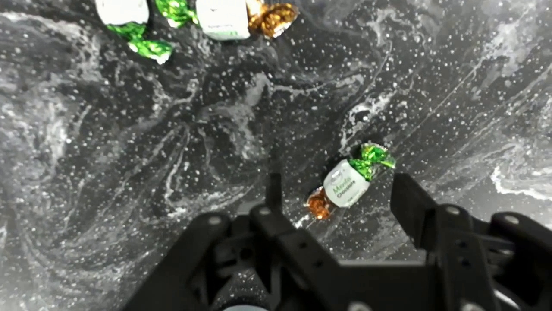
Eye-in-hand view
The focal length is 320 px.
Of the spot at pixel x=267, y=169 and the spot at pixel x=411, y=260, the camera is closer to the spot at pixel x=267, y=169.
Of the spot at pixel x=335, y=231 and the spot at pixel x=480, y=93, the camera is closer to the spot at pixel x=480, y=93.
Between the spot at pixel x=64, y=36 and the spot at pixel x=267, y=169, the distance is twelve centimetres.
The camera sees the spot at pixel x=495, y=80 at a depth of sixteen centimetres.
